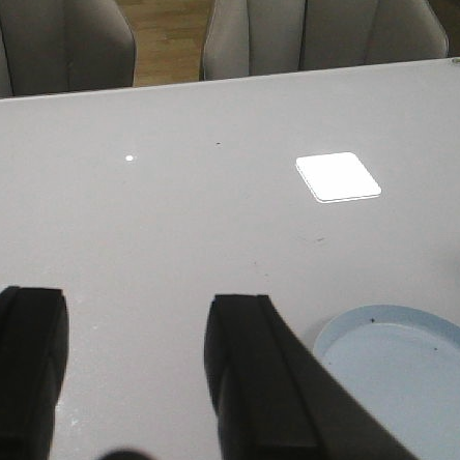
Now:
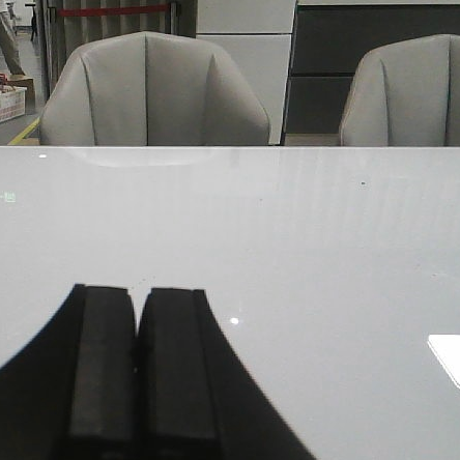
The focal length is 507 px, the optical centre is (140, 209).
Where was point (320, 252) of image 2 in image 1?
[175, 254]
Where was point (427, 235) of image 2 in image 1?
[266, 216]
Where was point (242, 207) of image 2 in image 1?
[107, 194]
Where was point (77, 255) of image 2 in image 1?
out of view
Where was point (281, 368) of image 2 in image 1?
[137, 417]
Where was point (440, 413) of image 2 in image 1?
hidden
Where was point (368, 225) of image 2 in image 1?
[218, 207]
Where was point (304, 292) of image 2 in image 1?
[159, 314]
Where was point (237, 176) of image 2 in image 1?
[102, 142]
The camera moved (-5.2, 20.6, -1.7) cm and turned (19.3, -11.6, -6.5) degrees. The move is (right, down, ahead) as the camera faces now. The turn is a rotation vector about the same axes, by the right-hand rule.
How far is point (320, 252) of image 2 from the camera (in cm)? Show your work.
Match in image 1: (175, 254)
Lens distortion: small
Without the rotation = (175, 254) rotated by (-19.3, 11.6, 6.5) degrees = (274, 455)
Shift in y = 455 − 252 = 203 px
Pixels from centre = 455 − 209 = 246 px
Depth = (focal length × move down − pixels from centre × move ahead) / shift = (507 × 20.6 − 246 × (-1.7)) / 203 = (10444.2 − (-418.2)) / 203 = 10862.4 / 203 = 53.5 cm
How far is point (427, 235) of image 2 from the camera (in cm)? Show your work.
Match in image 1: (266, 216)
Lens distortion: small
Without the rotation = (266, 216) rotated by (-19.3, 11.6, 6.5) degrees = (385, 426)
Shift in y = 426 − 235 = 191 px
Pixels from centre = 426 − 209 = 217 px
Depth = (focal length × move down − pixels from centre × move ahead) / shift = (507 × 20.6 − 217 × (-1.7)) / 191 = (10444.2 − (-368.9)) / 191 = 10813.1 / 191 = 56.6 cm
